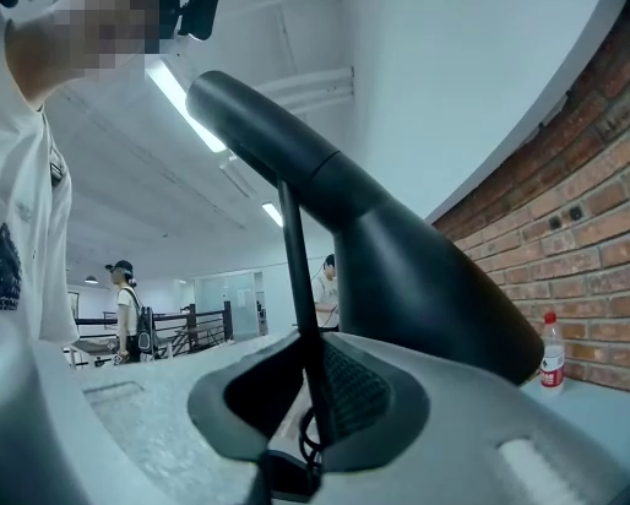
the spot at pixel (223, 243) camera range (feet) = 17
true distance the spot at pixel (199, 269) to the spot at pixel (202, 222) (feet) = 5
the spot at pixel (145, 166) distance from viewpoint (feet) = 7
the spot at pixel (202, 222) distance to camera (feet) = 15
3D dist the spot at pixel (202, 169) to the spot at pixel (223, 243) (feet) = 10
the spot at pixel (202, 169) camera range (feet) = 9
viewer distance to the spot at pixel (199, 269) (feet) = 17
